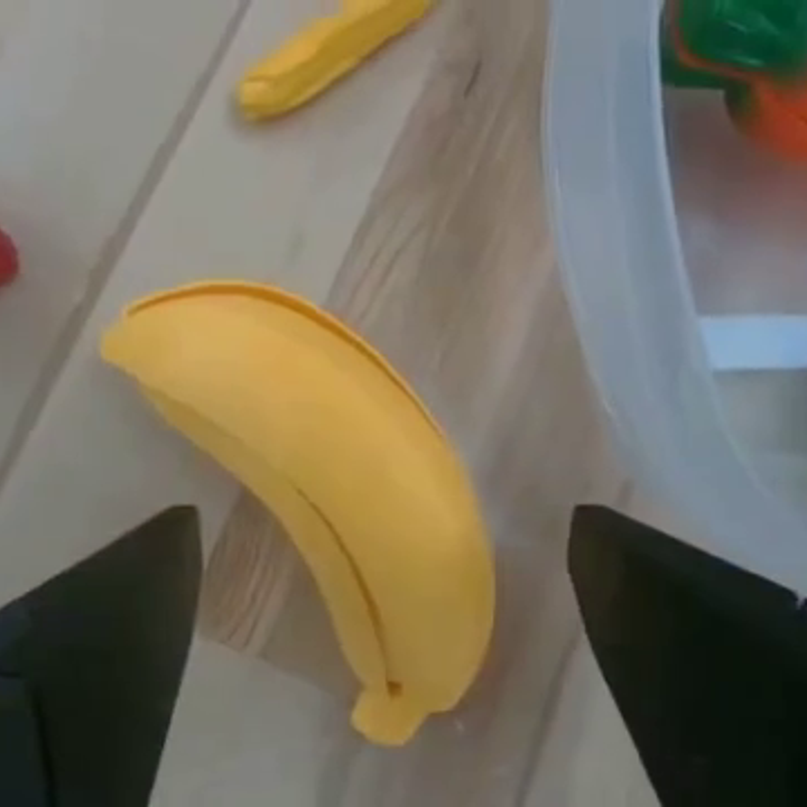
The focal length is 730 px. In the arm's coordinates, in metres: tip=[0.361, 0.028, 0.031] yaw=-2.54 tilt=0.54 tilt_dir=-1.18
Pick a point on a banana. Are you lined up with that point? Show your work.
Banana: at (312, 494)
Where the gripper would land: (371, 535)
Offset right in the picture ≈ -0.009 m
Offset up in the picture ≈ 0.006 m
Picture right, in the arm's axes = (cos(yaw), sin(yaw)) = (cos(-2.54), sin(-2.54)) = (-0.824, -0.566)
Picture up, in the arm's axes = (-sin(yaw), cos(yaw)) = (0.566, -0.824)
Move = offset right × picture right + offset up × picture up = -0.009 × (-0.824, -0.566) + 0.006 × (0.566, -0.824) = (0.011, 0.000) m
Target = tip + move = (0.361, 0.028) + (0.011, 0.000) = (0.372, 0.028) m
Length of the move = √(0.011² + 0.000²) = 0.011 m
Lined up (within 0.02 m)? 0.011 < 0.02, so yes
